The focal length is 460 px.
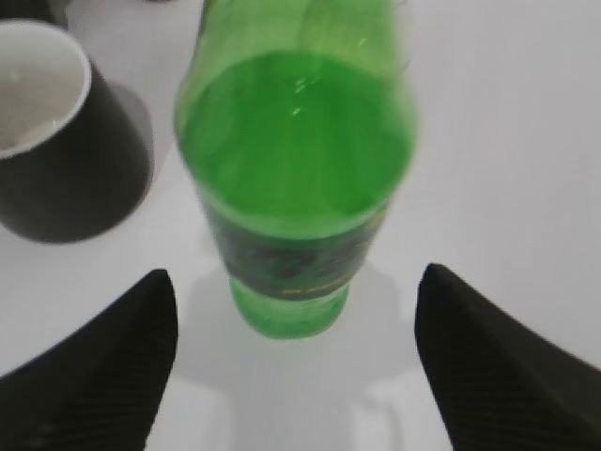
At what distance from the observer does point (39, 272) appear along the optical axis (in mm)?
238

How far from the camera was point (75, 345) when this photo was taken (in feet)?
0.270

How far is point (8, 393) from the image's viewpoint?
0.224 ft

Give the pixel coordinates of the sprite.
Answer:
[296,160]

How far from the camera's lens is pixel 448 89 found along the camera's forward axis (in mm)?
303

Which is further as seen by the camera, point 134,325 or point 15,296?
point 15,296

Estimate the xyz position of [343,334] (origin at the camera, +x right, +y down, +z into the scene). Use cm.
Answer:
(2.1, 6.4, 23.4)

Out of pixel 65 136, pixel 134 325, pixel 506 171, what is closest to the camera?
pixel 134 325

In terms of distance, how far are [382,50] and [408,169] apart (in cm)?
9.3

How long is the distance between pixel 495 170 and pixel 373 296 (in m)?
0.111

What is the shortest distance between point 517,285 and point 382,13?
20.3 centimetres

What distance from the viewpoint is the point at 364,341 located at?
9.19 inches

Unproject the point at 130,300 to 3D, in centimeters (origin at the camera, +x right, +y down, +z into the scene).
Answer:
(-3.7, 2.0, 10.0)

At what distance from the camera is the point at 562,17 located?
33.4 cm

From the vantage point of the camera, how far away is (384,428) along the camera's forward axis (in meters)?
0.217

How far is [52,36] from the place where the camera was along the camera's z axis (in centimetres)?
20.1

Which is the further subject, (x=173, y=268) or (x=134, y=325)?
(x=173, y=268)

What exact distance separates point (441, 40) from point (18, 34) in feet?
0.828
